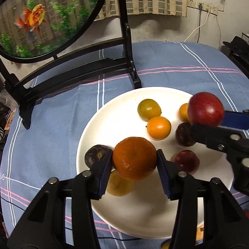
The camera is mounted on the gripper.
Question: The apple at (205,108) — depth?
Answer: 8.5 cm

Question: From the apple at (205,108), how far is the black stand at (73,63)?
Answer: 44.5 cm

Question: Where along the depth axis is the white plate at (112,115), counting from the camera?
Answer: 21.2 cm

